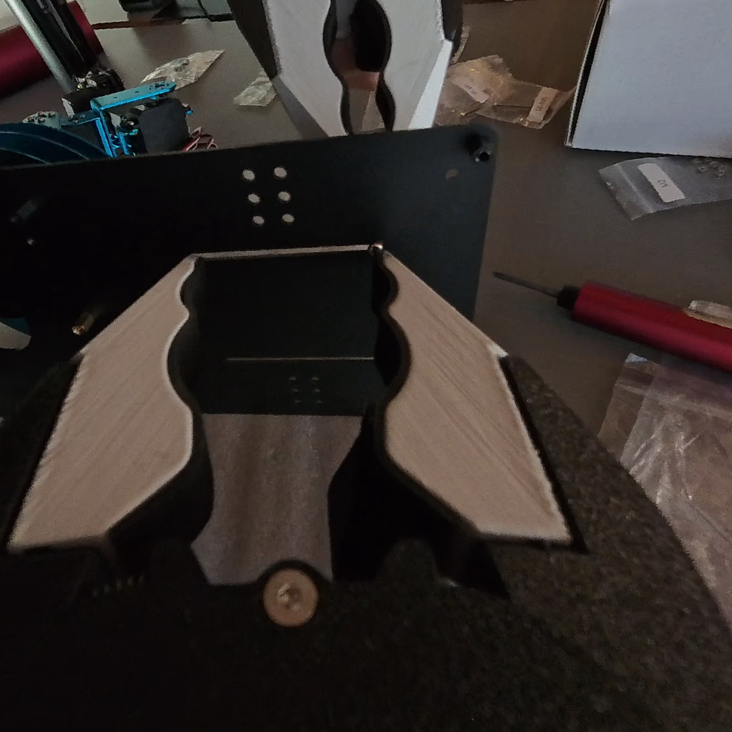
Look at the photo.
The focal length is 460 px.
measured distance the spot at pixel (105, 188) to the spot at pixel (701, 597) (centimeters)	16
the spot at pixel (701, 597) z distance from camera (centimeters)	7
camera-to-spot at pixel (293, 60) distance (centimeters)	15
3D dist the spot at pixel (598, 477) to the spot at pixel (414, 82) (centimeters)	14
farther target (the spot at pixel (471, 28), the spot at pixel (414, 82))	spot at pixel (471, 28)
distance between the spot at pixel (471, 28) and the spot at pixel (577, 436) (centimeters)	44
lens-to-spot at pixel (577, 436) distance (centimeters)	8
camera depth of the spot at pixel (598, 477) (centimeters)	8
